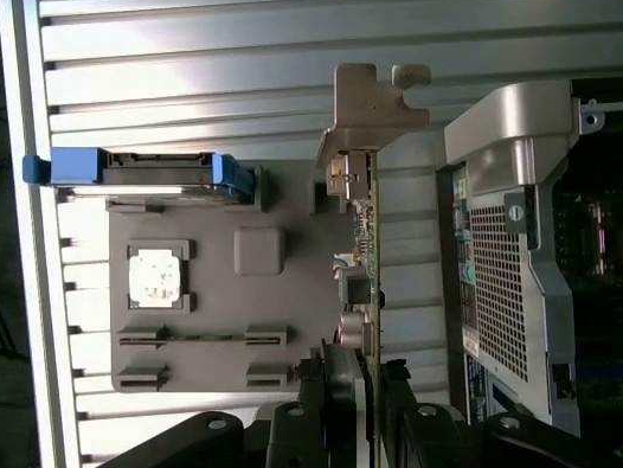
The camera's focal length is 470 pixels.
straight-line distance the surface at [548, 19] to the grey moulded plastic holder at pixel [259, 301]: 37 centimeters.
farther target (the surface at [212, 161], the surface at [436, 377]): The surface at [436, 377].
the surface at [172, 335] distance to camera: 42 centimeters.
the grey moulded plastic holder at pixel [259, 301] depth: 42 centimeters.
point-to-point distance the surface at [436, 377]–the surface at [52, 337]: 35 centimeters.
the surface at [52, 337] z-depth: 43 centimeters.
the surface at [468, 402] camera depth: 40 centimeters.
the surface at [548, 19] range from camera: 41 centimeters.
